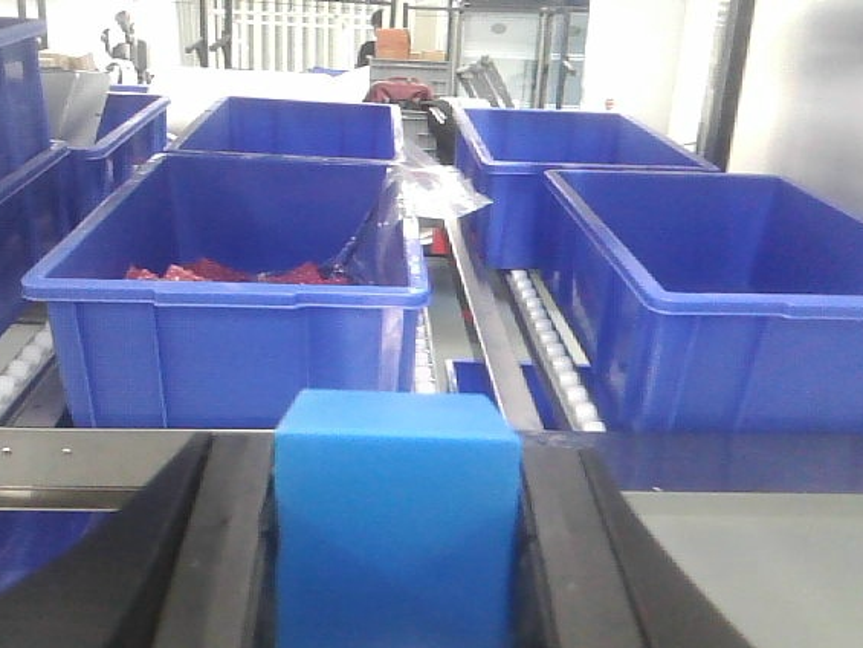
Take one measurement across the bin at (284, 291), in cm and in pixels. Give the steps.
True size ≈ 33.9 cm
Endpoints: (25, 291), (426, 291)
Size in pixels = 426 - 25 = 401 px
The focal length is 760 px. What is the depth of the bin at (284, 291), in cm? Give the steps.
Distance from the camera = focal length · true size / size in pixels = 760 · 33.9 / 401 = 64.2 cm
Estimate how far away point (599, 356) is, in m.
0.836
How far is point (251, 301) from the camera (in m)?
0.651
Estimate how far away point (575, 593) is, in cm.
8.2
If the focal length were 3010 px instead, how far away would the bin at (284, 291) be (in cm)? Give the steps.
Distance from the camera = focal length · true size / size in pixels = 3010 · 33.9 / 401 = 254.5 cm
